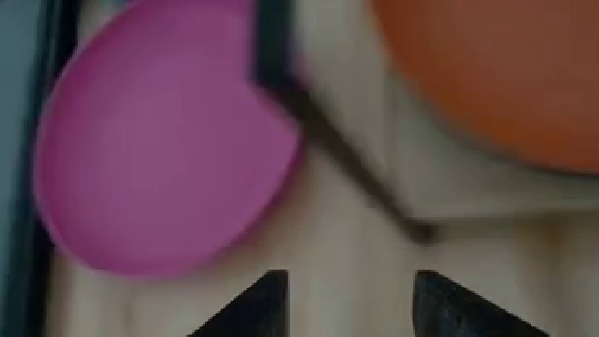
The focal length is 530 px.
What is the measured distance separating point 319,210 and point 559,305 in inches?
4.99

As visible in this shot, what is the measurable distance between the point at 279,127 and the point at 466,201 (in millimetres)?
121

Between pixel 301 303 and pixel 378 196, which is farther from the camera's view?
pixel 301 303

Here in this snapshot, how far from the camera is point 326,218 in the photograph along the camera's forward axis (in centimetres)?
28.5

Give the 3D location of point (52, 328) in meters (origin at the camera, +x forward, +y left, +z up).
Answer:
(0.330, 0.156, -0.101)

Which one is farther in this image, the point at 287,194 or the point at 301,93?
the point at 287,194

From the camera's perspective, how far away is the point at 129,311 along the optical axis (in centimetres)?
31.3

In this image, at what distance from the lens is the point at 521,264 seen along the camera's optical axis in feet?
0.792

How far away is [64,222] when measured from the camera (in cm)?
32.8

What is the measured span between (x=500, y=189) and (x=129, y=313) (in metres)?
0.223

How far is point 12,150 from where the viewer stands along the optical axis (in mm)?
390

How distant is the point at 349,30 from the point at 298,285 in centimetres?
15.2

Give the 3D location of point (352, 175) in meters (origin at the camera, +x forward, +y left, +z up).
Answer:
(0.172, -0.017, -0.002)

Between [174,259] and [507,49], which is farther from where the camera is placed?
[174,259]

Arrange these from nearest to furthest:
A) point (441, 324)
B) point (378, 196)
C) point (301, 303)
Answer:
1. point (441, 324)
2. point (378, 196)
3. point (301, 303)

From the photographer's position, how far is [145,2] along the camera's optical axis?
0.371 meters

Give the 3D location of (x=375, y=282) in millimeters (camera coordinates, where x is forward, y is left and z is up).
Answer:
(264, -39, -58)

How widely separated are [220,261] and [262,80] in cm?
20.5

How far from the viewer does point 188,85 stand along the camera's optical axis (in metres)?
0.349

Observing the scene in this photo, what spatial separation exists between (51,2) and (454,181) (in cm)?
34.8

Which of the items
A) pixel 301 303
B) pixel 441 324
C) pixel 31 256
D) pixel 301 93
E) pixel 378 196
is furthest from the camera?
pixel 31 256

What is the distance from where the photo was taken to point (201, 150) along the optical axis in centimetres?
33.0

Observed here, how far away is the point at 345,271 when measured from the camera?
0.891 ft
